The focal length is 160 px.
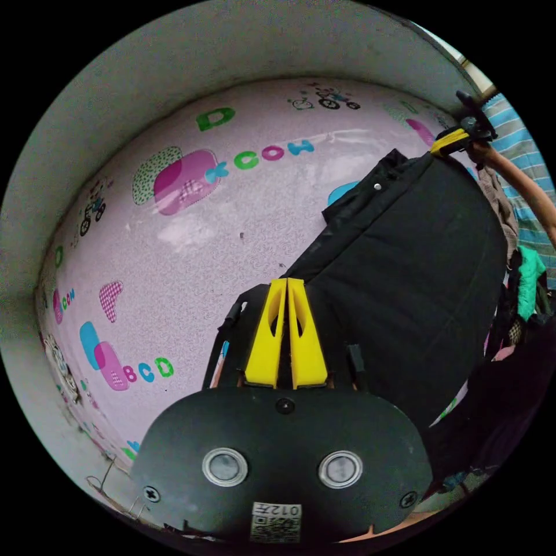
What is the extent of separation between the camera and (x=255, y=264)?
0.600 ft

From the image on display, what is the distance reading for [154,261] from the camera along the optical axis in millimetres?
182

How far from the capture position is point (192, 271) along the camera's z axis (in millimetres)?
182

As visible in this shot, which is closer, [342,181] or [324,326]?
[324,326]

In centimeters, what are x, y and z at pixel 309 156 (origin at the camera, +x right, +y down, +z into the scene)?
(4.3, -17.6, 18.6)

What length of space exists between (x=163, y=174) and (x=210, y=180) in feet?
0.318

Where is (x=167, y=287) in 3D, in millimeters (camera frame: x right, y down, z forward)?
(-145, 6, 182)

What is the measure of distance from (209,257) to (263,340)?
0.470ft

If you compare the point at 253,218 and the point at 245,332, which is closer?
the point at 245,332

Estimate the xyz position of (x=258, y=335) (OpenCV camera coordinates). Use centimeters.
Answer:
(-1.0, 2.6, 7.8)

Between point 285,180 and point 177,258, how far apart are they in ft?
0.557

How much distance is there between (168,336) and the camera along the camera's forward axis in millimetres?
181

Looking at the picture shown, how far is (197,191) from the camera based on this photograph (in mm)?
184

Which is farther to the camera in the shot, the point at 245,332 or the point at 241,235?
the point at 241,235

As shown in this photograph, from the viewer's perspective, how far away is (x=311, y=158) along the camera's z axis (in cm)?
18.6

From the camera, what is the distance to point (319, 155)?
7.35 inches

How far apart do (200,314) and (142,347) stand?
125mm

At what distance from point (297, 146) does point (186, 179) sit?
16.7cm

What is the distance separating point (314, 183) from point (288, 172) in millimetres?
37

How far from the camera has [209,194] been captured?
184mm

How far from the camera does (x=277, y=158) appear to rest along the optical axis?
0.609ft
